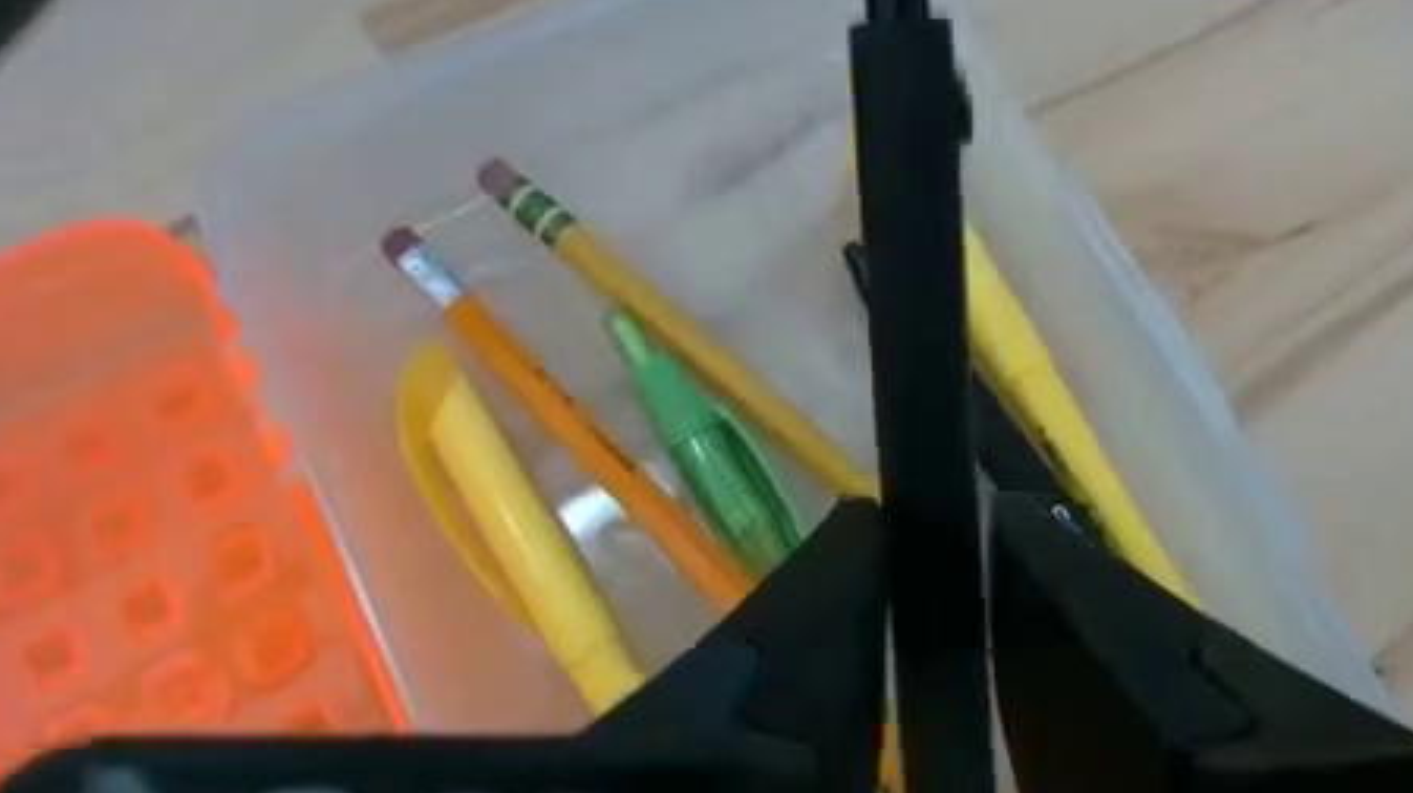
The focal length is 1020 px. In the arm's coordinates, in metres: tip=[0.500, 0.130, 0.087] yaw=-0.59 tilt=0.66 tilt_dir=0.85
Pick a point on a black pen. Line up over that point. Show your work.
Black pen: pixel (904, 391)
Where the gripper would land: (948, 547)
Error right in the image ≈ -0.007 m
Error up in the image ≈ 0.011 m
Image right, in the arm's axes = (cos(yaw), sin(yaw)) = (cos(-0.59), sin(-0.59)) = (0.831, -0.556)
Image up, in the arm's axes = (-sin(yaw), cos(yaw)) = (0.556, 0.831)
Move = error right × image right + error up × image up = -0.007 × (0.831, -0.556) + 0.011 × (0.556, 0.831) = (0.000, 0.013) m
Goal = tip + move = (0.500, 0.130) + (0.000, 0.013) = (0.500, 0.143) m
Length of the move = √(0.000² + 0.013²) = 0.013 m
Already lined up (within 0.02 m)? 0.013 < 0.02, so yes
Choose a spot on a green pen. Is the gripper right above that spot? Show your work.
Green pen: pixel (703, 448)
Where the gripper would land: (948, 547)
Error right in the image ≈ -0.029 m
Error up in the image ≈ 0.026 m
Image right, in the arm's axes = (cos(yaw), sin(yaw)) = (cos(-0.59), sin(-0.59)) = (0.831, -0.556)
Image up, in the arm's axes = (-sin(yaw), cos(yaw)) = (0.556, 0.831)
Move = error right × image right + error up × image up = -0.029 × (0.831, -0.556) + 0.026 × (0.556, 0.831) = (-0.010, 0.038) m
Goal = tip + move = (0.500, 0.130) + (-0.010, 0.038) = (0.490, 0.168) m
Length of the move = √((-0.010)² + 0.038²) = 0.039 m
Lined up (within 0.02 m)? 0.039 ≥ 0.02, so no
